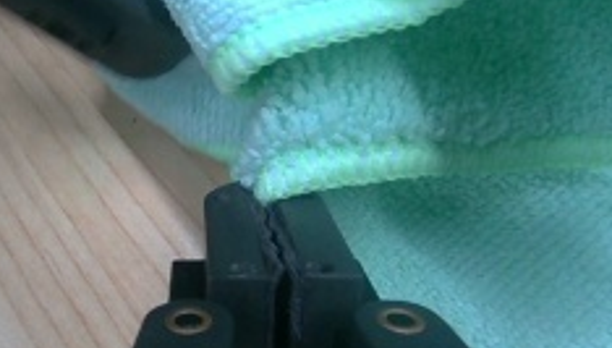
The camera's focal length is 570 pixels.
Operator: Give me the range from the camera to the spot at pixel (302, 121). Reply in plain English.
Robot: 8.6 cm.
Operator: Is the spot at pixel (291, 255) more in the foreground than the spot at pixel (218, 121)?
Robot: yes
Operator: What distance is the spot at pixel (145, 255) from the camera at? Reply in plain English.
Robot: About 12.5 cm from the camera.
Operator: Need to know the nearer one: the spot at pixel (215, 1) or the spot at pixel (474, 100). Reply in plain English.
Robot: The spot at pixel (215, 1) is closer to the camera.
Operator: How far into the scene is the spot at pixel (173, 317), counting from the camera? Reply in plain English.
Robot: Looks like 6.7 cm.
